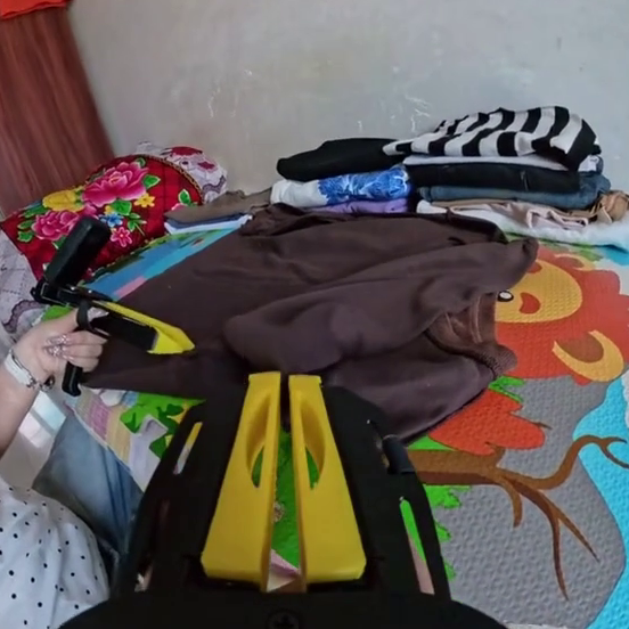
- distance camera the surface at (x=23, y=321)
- 846 millimeters
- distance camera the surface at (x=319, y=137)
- 1281 millimeters
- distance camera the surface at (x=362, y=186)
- 829 millimeters
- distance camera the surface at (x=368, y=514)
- 63 millimeters
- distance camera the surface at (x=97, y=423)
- 476 millimeters
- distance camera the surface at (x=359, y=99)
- 1112 millimeters
